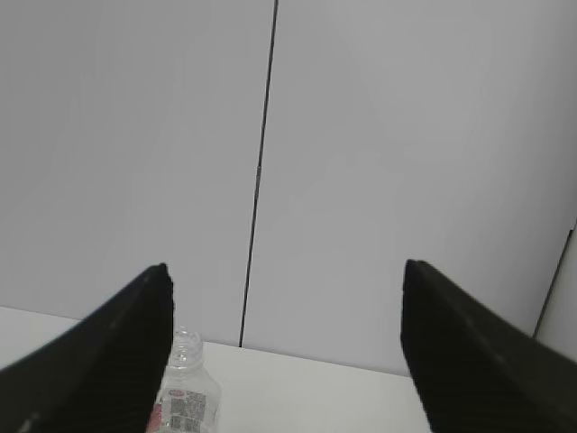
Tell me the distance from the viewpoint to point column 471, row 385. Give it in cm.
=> 8.2 cm.
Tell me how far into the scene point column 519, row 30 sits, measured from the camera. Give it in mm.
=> 486 mm.
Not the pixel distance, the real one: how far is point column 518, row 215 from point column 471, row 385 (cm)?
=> 53.4 cm.
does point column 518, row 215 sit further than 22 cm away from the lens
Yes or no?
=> Yes.
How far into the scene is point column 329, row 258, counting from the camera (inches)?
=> 22.8 in.
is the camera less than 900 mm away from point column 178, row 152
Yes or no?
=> Yes.
